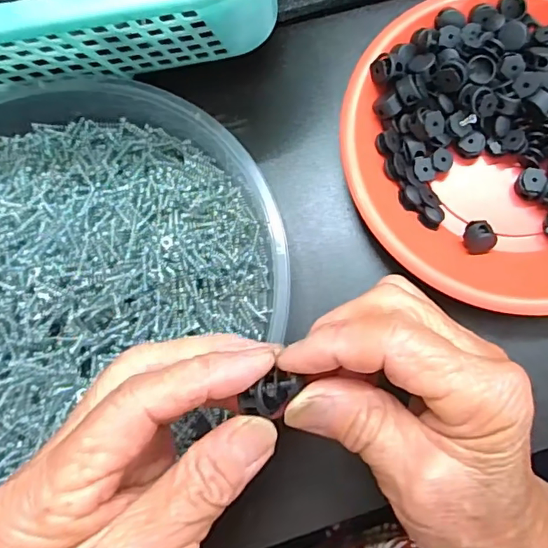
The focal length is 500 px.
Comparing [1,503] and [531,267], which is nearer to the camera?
[1,503]

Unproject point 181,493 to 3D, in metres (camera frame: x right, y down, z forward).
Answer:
(-0.027, 0.069, 0.192)

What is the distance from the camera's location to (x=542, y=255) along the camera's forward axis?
26.2 centimetres

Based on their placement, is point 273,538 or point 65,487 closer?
point 65,487

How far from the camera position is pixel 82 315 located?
0.905 feet

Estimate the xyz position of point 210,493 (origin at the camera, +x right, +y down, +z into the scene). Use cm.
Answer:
(-1.8, 7.1, 19.4)

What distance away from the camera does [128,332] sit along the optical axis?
283 millimetres

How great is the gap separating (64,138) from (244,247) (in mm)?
120

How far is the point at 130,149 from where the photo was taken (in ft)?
0.986

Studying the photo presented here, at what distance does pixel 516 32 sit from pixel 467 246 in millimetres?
125

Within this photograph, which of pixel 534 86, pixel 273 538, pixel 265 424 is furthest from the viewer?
pixel 273 538

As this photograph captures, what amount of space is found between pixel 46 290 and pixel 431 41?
0.780 feet

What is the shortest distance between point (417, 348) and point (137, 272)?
0.522 feet

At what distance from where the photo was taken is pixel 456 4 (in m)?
0.269

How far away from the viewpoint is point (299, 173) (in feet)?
0.979

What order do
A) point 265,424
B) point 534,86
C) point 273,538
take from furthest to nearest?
1. point 273,538
2. point 534,86
3. point 265,424

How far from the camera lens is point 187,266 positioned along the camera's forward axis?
28.0 centimetres

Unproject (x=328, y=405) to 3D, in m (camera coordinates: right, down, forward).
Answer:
(0.023, 0.046, 0.194)

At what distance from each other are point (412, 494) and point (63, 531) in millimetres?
103

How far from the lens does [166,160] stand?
0.296 metres

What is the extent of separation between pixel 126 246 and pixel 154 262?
0.051 ft

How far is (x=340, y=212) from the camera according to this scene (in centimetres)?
29.1

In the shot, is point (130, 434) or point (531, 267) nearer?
point (130, 434)
